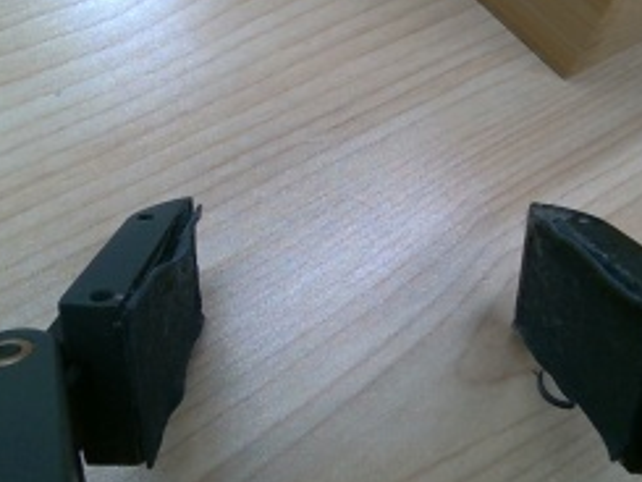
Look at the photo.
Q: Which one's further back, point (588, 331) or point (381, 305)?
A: Point (381, 305).
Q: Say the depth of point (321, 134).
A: 5.1 in.
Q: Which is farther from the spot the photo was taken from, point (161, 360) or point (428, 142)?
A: Point (428, 142).
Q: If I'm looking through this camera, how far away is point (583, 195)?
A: 4.9 in.
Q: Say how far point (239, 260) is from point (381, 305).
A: 1.1 in.
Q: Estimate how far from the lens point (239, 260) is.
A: 4.5 in.
